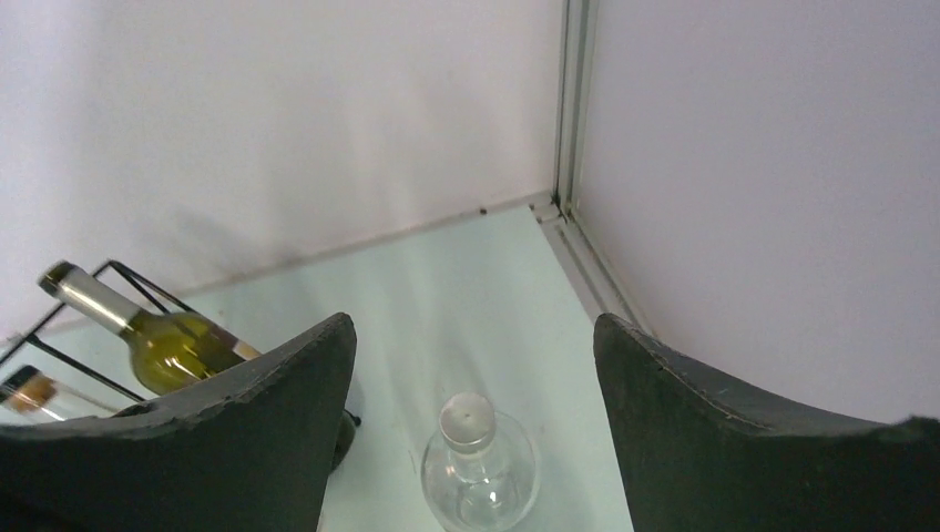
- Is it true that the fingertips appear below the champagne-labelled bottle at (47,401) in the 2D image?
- No.
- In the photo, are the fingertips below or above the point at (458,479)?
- Above.
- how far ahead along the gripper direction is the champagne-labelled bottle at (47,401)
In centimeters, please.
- Approx. 5.7 cm.
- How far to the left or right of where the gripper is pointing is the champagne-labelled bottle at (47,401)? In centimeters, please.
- Left by 30.1 cm.
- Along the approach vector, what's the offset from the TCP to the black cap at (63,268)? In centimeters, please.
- Approx. 15.8 cm.
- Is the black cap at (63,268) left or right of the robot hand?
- Left.
